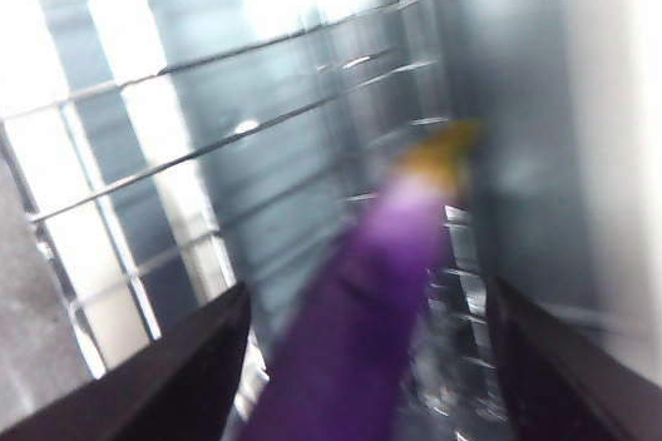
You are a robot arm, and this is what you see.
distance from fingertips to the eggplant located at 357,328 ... 5 cm.
